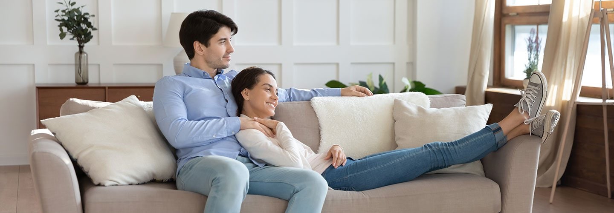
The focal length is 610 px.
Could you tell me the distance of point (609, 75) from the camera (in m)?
3.90

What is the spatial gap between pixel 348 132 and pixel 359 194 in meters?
0.51

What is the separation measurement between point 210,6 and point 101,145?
8.94ft

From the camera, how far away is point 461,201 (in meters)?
2.48

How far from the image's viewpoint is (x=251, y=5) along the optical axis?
4969 millimetres

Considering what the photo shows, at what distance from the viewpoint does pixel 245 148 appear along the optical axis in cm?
246

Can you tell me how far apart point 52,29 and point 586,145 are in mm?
3892

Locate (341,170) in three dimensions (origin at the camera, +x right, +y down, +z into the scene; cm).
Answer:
(14, 26, 250)

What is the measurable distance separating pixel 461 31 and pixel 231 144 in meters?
3.32

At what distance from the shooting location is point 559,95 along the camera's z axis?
3867 millimetres

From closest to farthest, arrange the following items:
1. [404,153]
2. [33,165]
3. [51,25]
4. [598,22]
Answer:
[33,165], [404,153], [598,22], [51,25]

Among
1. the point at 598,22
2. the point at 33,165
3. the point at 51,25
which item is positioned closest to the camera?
the point at 33,165

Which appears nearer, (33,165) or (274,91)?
(33,165)

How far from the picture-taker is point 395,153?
2.54 meters

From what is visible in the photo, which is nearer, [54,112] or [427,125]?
[427,125]

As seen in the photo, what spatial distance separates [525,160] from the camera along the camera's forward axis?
8.15 ft

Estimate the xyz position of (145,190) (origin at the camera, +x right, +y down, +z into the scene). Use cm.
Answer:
(-60, 31, 227)

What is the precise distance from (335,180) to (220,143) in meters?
0.49

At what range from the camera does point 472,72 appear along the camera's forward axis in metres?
4.82

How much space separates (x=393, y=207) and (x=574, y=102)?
1.80m

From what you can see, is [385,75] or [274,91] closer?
[274,91]

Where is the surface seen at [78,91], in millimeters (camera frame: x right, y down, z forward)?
(-1645, -109, 4406)

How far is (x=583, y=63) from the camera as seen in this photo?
140 inches
